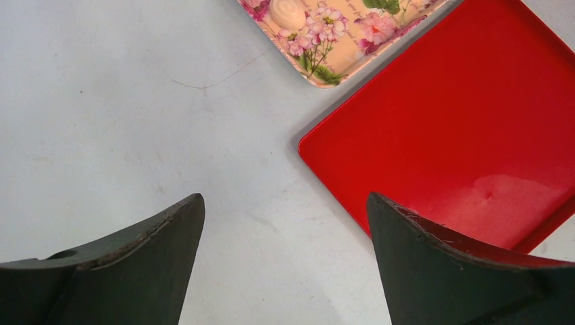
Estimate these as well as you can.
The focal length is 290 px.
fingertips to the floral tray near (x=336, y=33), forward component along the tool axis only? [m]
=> 0.19 m
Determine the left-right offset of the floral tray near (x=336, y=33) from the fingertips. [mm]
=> right by 48 mm
